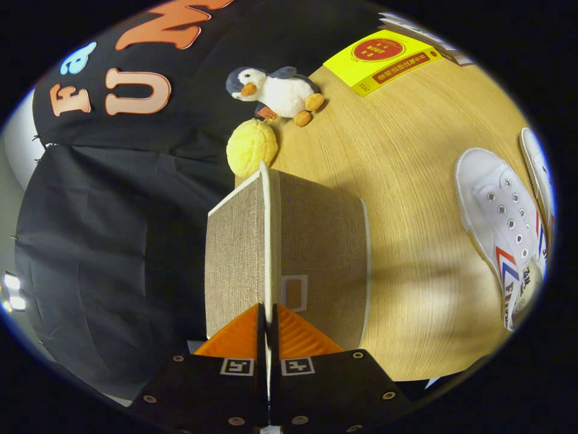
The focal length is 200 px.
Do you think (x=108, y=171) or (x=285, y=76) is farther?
(x=108, y=171)

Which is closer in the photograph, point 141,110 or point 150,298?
point 141,110

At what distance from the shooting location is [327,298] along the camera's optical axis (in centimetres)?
18.6

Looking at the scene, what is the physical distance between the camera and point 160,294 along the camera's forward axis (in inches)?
29.47

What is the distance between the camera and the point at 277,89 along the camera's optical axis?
344 mm

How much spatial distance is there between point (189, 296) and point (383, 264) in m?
0.95

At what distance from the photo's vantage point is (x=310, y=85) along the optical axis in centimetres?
34.6

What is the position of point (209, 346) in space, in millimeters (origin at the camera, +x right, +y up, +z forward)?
(-40, -79, 77)

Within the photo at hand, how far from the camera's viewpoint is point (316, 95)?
1.134ft

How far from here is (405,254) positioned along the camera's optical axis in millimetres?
230

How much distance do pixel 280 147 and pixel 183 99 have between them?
531 millimetres

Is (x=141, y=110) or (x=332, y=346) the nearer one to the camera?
(x=332, y=346)

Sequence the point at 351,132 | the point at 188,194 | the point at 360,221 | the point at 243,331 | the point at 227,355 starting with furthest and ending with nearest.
the point at 188,194 → the point at 351,132 → the point at 360,221 → the point at 243,331 → the point at 227,355

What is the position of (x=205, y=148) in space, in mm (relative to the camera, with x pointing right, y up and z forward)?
(-437, 426, 931)

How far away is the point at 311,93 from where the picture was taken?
0.35 meters

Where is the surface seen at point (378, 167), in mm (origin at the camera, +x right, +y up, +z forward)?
(140, 87, 278)

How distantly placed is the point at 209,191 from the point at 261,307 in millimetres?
959

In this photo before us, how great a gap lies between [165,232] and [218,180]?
425 millimetres

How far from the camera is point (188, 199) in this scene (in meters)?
0.96

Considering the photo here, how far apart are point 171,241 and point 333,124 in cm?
93.2

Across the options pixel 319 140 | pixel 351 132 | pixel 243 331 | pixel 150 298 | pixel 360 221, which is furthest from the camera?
pixel 150 298

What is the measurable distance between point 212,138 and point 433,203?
1024 mm

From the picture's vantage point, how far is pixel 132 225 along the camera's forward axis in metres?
0.76
